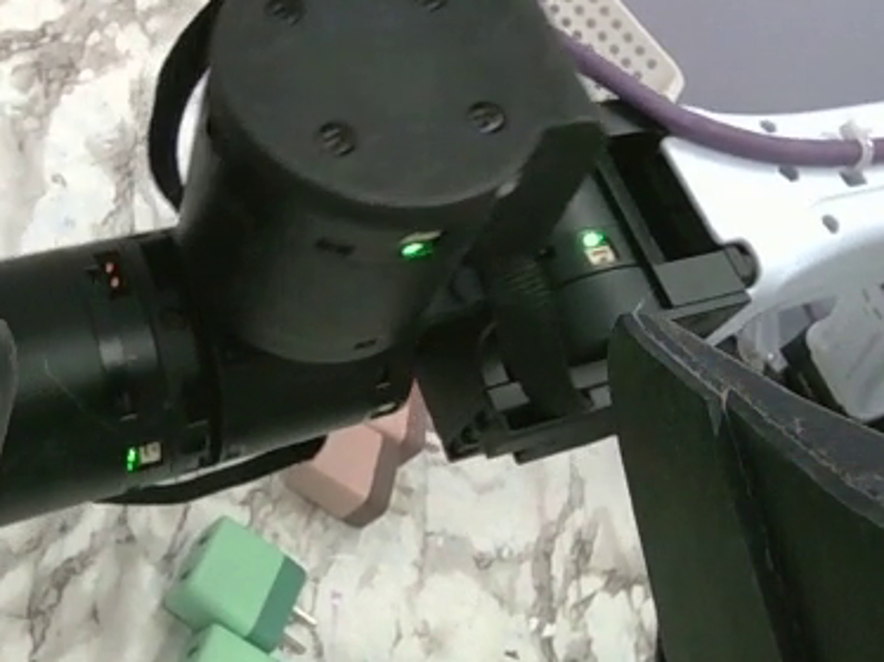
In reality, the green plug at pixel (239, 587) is 1.9 inches wide.
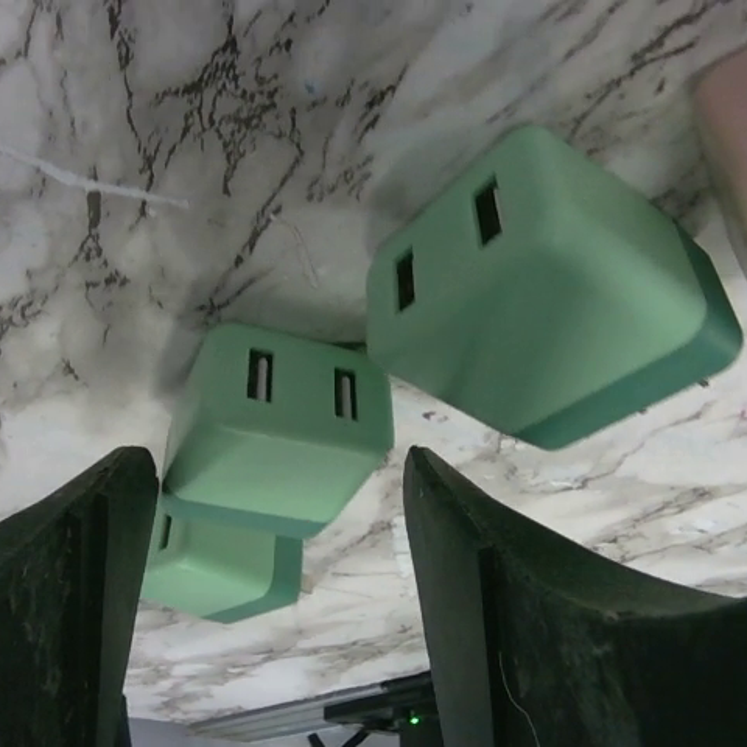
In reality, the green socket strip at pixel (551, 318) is 1.9 inches wide.
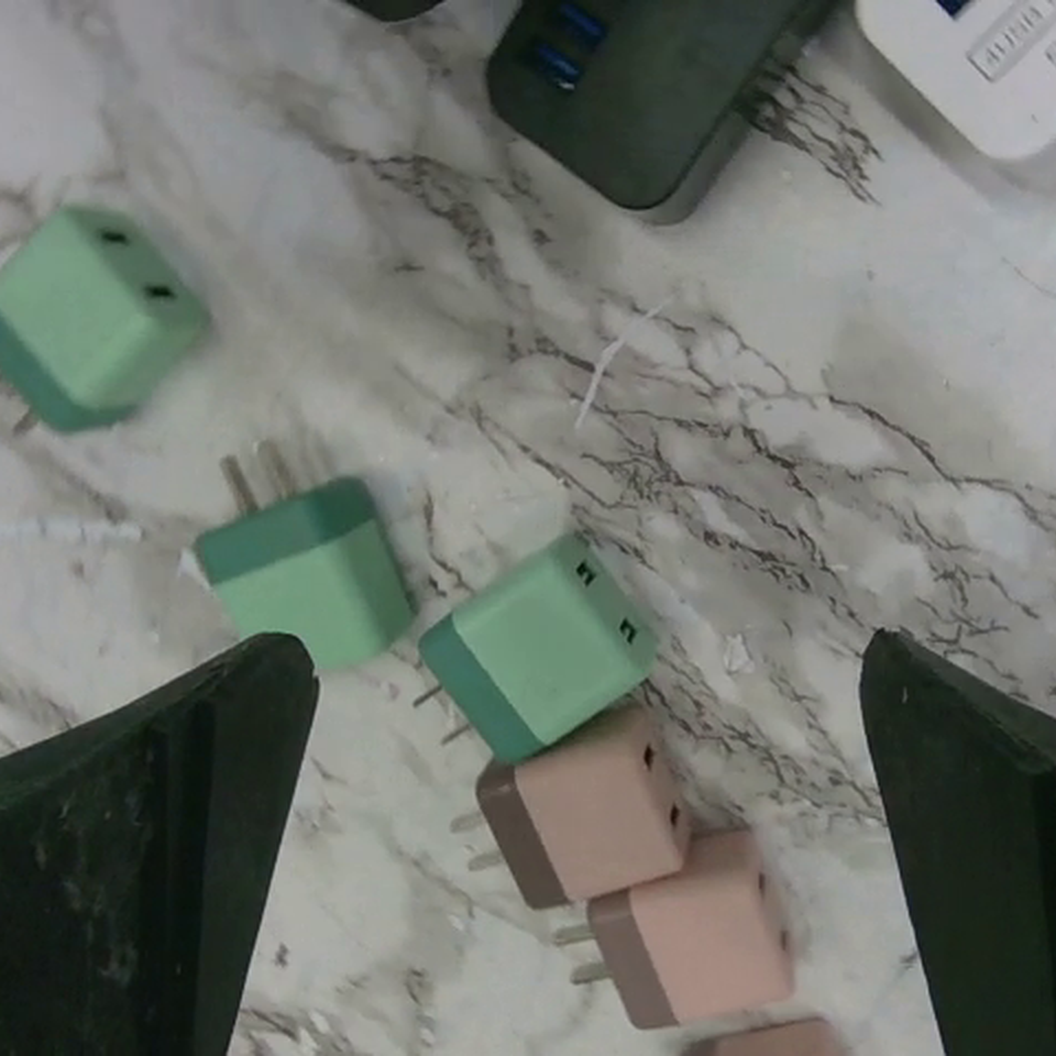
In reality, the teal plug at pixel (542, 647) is 2.0 inches wide.
